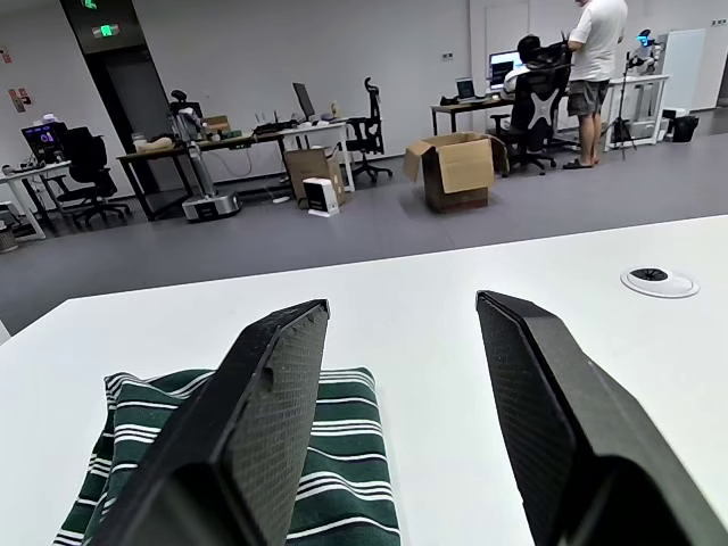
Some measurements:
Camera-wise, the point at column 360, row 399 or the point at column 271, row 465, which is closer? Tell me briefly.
Looks like the point at column 271, row 465.
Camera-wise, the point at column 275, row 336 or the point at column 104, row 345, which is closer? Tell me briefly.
Looks like the point at column 275, row 336.
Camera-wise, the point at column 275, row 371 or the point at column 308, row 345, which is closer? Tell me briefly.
Looks like the point at column 275, row 371.
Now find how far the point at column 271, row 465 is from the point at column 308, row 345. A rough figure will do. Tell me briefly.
Roughly 3cm in a straight line.
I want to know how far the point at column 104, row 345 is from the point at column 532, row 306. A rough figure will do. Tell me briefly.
It comes to 49cm.
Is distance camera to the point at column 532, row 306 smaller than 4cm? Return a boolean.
false
